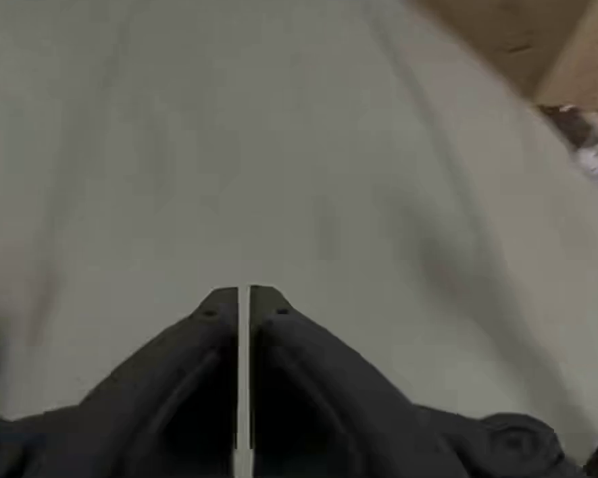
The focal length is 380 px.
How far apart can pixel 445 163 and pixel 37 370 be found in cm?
53.2

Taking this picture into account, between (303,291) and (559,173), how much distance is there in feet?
1.936

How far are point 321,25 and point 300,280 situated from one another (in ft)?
1.747

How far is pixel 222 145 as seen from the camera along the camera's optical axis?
0.413 m

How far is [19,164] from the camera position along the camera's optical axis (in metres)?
0.313

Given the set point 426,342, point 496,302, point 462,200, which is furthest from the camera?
point 462,200

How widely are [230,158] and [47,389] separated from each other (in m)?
0.289

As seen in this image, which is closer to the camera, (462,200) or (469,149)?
(462,200)

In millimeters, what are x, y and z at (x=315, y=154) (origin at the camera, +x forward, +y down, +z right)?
(450, -99, 21)

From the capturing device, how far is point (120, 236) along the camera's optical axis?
1.049 ft

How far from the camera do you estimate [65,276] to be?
28.3 centimetres

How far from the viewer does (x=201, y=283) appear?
1.068 ft

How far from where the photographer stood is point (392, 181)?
46.7cm

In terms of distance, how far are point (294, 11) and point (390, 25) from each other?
246 mm

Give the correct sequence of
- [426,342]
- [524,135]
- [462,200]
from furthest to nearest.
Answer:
[524,135] > [462,200] > [426,342]

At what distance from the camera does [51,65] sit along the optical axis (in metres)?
0.393

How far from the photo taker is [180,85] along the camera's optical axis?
444 mm

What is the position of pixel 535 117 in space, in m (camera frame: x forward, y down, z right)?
(0.737, -0.230, 0.537)

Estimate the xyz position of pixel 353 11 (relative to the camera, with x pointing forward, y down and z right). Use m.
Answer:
(0.746, -0.493, 0.137)

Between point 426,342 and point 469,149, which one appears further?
point 469,149

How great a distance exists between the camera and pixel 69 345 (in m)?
0.259

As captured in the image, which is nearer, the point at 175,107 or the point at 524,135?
the point at 175,107

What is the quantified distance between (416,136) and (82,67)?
18.94 inches
